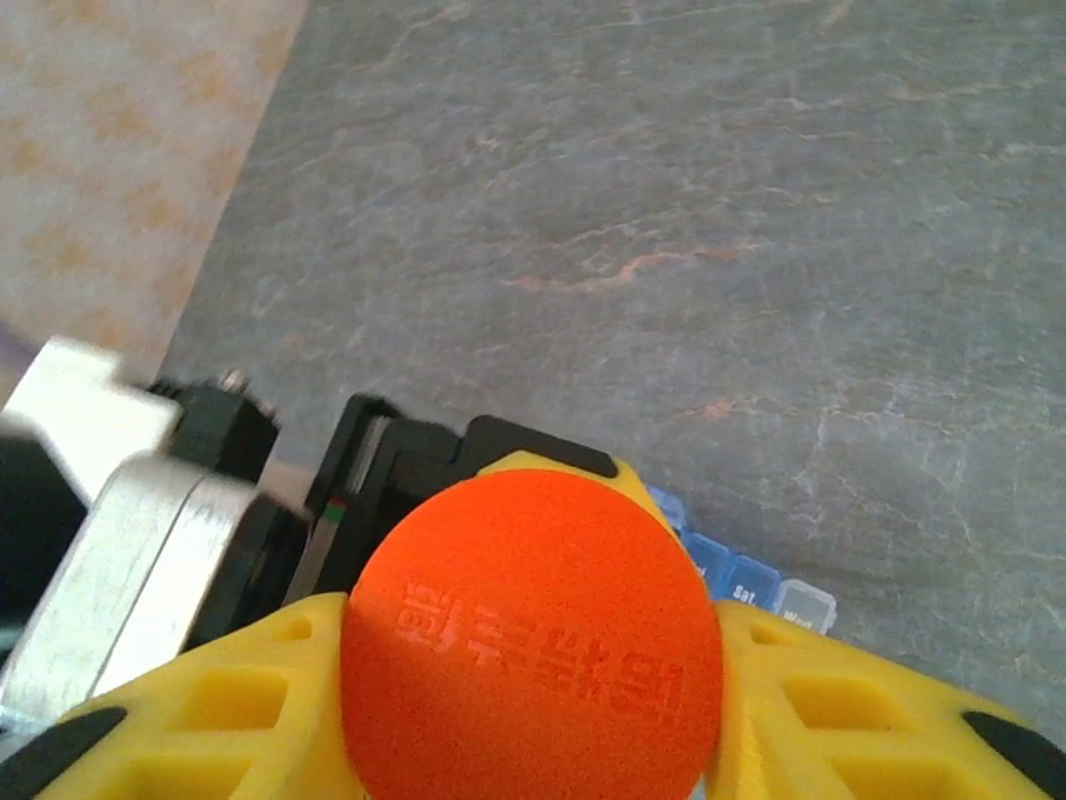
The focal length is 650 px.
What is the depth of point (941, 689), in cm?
6.8
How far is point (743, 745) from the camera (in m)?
0.06
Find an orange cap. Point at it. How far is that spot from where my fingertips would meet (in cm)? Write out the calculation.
Where the fingertips would meet: at (542, 639), depth ≈ 9.3 cm
Orange cap: at (530, 645), depth ≈ 7.7 cm
Ahead = object depth - fingertip depth = 7.7 - 9.3 = -1.6 cm
Right of the fingertips ≈ -0.1 cm
Down from the fingertips ≈ -0.5 cm
Total distance = sqrt(ahead^2 + right^2 + down^2) = sqrt((-1.6)^2 + (-0.1)^2 + (-0.5)^2) = 1.7 cm
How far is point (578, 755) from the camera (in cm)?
7.4
